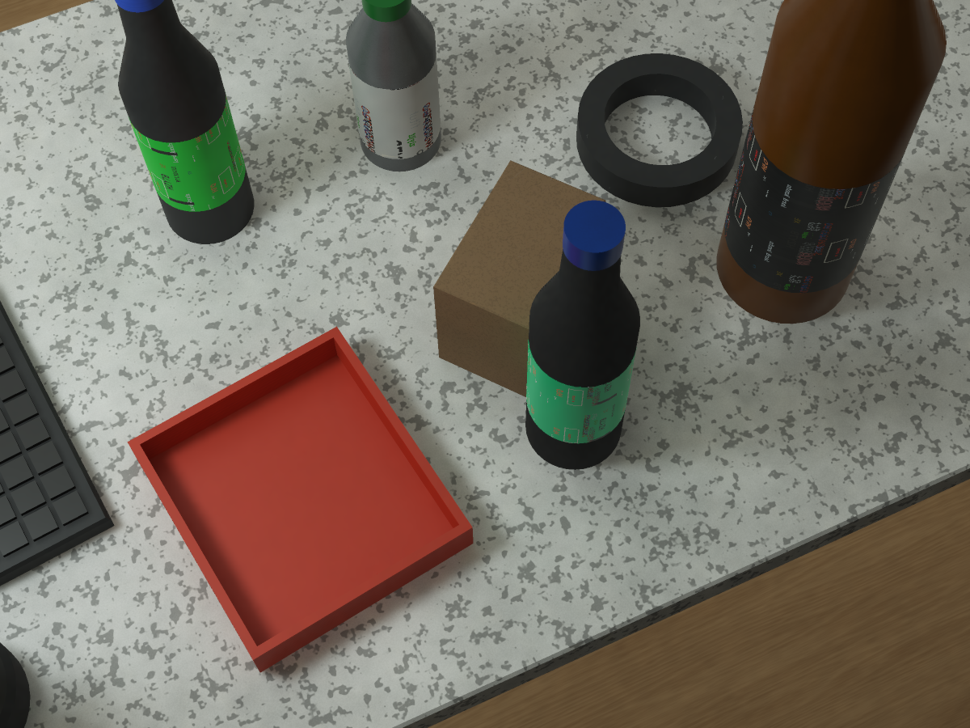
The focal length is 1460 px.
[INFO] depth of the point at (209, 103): 863 millimeters
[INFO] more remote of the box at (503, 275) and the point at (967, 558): The point at (967, 558)
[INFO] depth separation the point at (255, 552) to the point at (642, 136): 139 millimeters
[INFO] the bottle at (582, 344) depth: 766 millimeters
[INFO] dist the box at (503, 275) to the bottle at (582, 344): 108 millimeters
